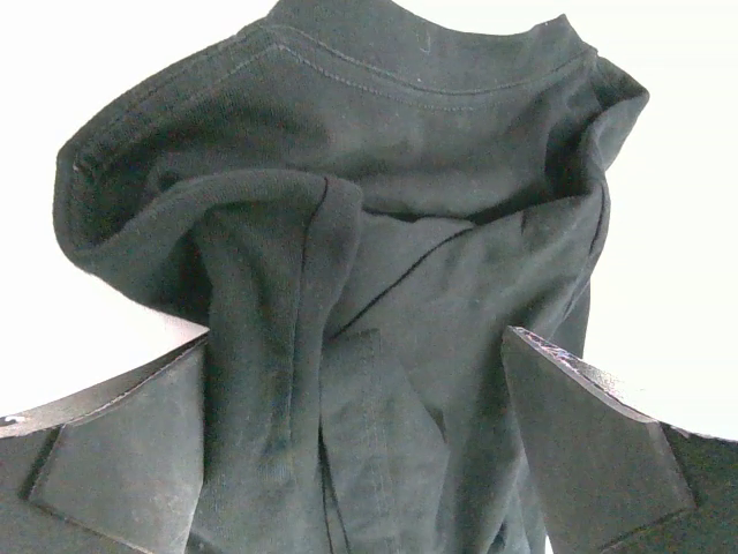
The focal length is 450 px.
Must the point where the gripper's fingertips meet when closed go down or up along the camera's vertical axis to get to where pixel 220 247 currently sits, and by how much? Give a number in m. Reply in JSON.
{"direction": "up", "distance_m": 0.027}

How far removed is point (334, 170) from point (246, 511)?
11.0 centimetres

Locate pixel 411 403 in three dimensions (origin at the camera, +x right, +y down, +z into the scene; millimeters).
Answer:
(16, 47, 180)

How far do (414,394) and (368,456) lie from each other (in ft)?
0.100

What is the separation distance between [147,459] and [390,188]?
118 mm

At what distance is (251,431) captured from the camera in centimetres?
12.6

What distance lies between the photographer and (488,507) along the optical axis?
0.710ft

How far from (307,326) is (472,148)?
113mm

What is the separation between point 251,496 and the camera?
13.1cm

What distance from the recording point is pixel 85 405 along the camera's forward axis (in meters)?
0.082

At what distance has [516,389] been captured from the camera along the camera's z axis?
0.443 feet

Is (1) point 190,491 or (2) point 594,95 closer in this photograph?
(1) point 190,491

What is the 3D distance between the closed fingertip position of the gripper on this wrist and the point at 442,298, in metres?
0.048

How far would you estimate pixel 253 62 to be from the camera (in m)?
0.131

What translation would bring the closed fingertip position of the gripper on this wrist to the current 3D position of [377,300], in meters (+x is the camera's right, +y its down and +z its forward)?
(0.004, -0.011, 0.018)

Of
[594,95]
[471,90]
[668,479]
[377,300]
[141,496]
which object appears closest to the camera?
[668,479]

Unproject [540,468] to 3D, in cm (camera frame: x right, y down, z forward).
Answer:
(4.3, 4.7, 11.6)

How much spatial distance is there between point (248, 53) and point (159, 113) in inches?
1.21

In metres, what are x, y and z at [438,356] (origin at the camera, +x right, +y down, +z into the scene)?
(0.028, 0.030, 0.189)

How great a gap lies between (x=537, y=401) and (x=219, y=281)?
3.57 inches

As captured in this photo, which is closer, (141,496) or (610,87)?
(141,496)

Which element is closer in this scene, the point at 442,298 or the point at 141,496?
the point at 141,496

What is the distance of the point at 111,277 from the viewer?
0.118 metres

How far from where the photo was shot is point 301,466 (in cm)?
14.2

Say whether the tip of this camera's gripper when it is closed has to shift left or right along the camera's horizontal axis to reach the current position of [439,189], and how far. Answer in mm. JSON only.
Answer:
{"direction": "right", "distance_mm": 29}

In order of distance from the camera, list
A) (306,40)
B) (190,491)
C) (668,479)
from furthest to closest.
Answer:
(306,40)
(190,491)
(668,479)

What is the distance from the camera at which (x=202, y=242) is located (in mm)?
125
